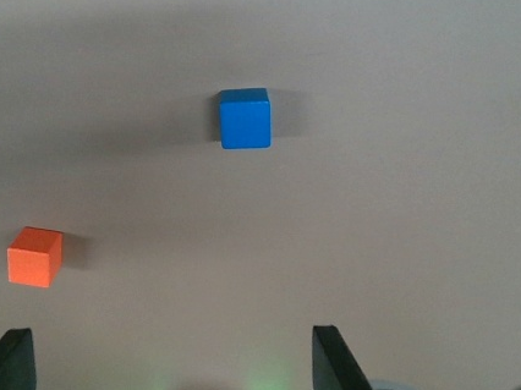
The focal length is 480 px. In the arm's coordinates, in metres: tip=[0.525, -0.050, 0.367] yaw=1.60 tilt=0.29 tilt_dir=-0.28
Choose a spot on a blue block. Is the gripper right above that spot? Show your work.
Blue block: pixel (243, 108)
Spot straight below the gripper: (222, 84)
Offset right in the picture ≈ 0.024 m
Offset up in the picture ≈ -0.013 m
Picture right, in the arm's axes = (cos(yaw), sin(yaw)) = (cos(1.60), sin(1.60)) = (-0.029, 1.000)
Picture up, in the arm's axes = (-sin(yaw), cos(yaw)) = (-1.000, -0.029)
Move = offset right * picture right + offset up * picture up = 0.024 * (-0.029, 1.000) + (-0.013) * (-1.000, -0.029) = (0.012, 0.024) m
New position = tip + move = (0.525, -0.050) + (0.012, 0.024) = (0.537, -0.026) m
Distance to move = sqrt(0.012^2 + 0.024^2) = 0.027 m
Lined up (within 0.02 m)? 0.027 >= 0.02, so no
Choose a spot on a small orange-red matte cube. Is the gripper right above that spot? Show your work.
Small orange-red matte cube: pixel (34, 254)
Spot straight below the gripper: (222, 84)
Offset right in the picture ≈ -0.214 m
Offset up in the picture ≈ -0.191 m
Picture right, in the arm's axes = (cos(yaw), sin(yaw)) = (cos(1.60), sin(1.60)) = (-0.029, 1.000)
Picture up, in the arm's axes = (-sin(yaw), cos(yaw)) = (-1.000, -0.029)
Move = offset right * picture right + offset up * picture up = -0.214 * (-0.029, 1.000) + (-0.191) * (-1.000, -0.029) = (0.197, -0.208) m
New position = tip + move = (0.525, -0.050) + (0.197, -0.208) = (0.722, -0.258) m
Distance to move = sqrt(0.197^2 + (-0.208)^2) = 0.286 m
Lined up (within 0.02 m)? 0.286 >= 0.02, so no
